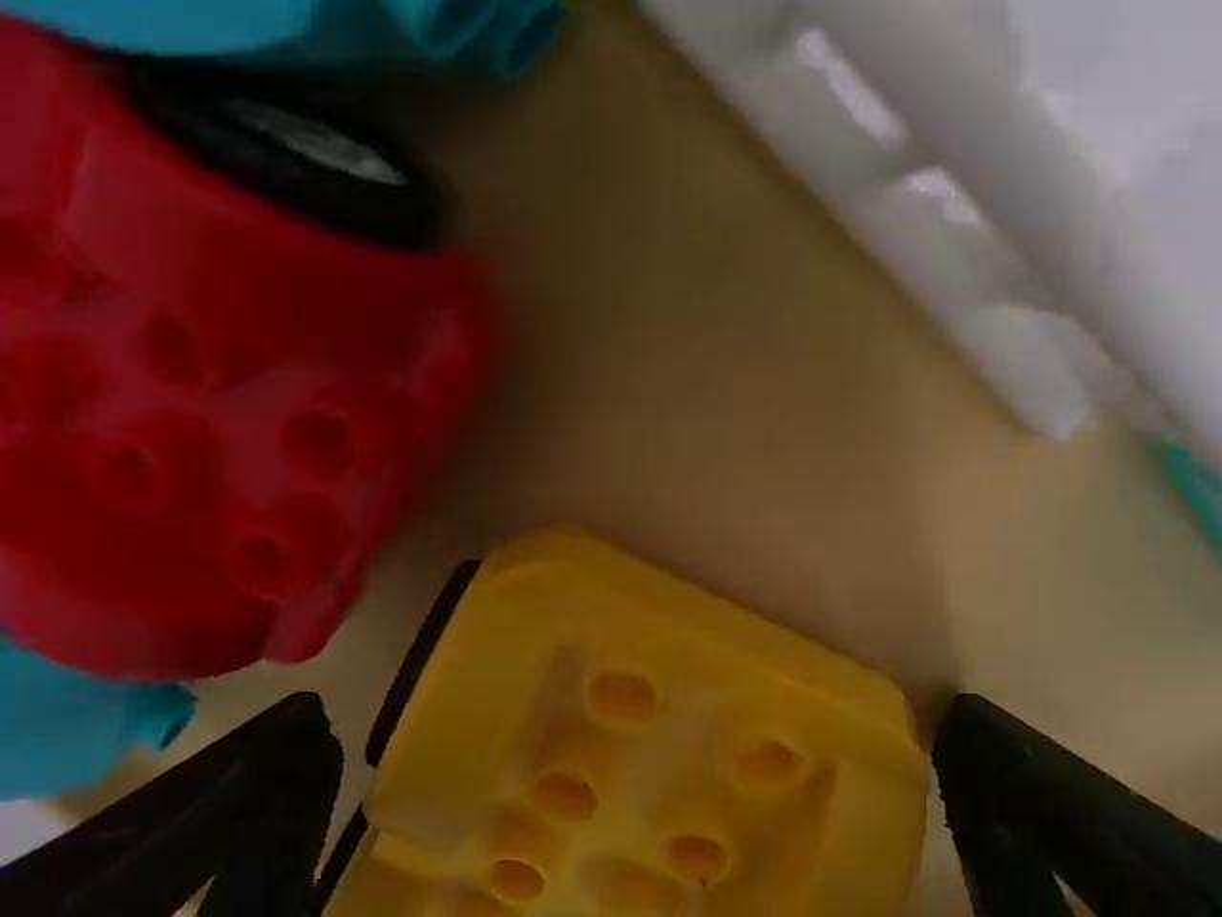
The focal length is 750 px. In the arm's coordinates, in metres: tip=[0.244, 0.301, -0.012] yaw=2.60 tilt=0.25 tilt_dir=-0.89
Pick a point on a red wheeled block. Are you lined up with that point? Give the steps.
Red wheeled block: pixel (193, 423)
Where the gripper would land: (631, 736)
Error right in the image ≈ -0.045 m
Error up in the image ≈ 0.042 m
Image right, in the arm's axes = (cos(yaw), sin(yaw)) = (cos(2.60), sin(2.60)) = (-0.857, 0.516)
Image up, in the arm's axes = (-sin(yaw), cos(yaw)) = (-0.516, -0.857)
Move = error right × image right + error up × image up = -0.045 × (-0.857, 0.516) + 0.042 × (-0.516, -0.857) = (0.017, -0.059) m
Target = tip + move = (0.244, 0.301) + (0.017, -0.059) = (0.261, 0.242) m
Length of the move = √(0.017² + (-0.059)²) = 0.061 m
Lined up (within 0.02 m)? 0.061 ≥ 0.02, so no
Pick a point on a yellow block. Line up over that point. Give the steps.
Yellow block: pixel (631, 698)
Where the gripper would land: (631, 736)
Error right in the image ≈ 0.002 m
Error up in the image ≈ 0.013 m
Image right, in the arm's axes = (cos(yaw), sin(yaw)) = (cos(2.60), sin(2.60)) = (-0.857, 0.516)
Image up, in the arm's axes = (-sin(yaw), cos(yaw)) = (-0.516, -0.857)
Move = error right × image right + error up × image up = 0.002 × (-0.857, 0.516) + 0.013 × (-0.516, -0.857) = (-0.008, -0.010) m
Target = tip + move = (0.244, 0.301) + (-0.008, -0.010) = (0.236, 0.291) m
Length of the move = √((-0.008)² + (-0.010)²) = 0.013 m
Lined up already (within 0.02 m)? 0.013 < 0.02, so yes
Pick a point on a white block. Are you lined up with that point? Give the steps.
White block: pixel (869, 144)
Where the gripper would land: (631, 736)
Error right in the image ≈ 0.022 m
Error up in the image ≈ 0.069 m
Image right, in the arm's axes = (cos(yaw), sin(yaw)) = (cos(2.60), sin(2.60)) = (-0.857, 0.516)
Image up, in the arm's axes = (-sin(yaw), cos(yaw)) = (-0.516, -0.857)
Move = error right × image right + error up × image up = 0.022 × (-0.857, 0.516) + 0.069 × (-0.516, -0.857) = (-0.054, -0.048) m
Target = tip + move = (0.244, 0.301) + (-0.054, -0.048) = (0.190, 0.253) m
Length of the move = √((-0.054)² + (-0.048)²) = 0.072 m
Lined up (within 0.02 m)? 0.072 ≥ 0.02, so no
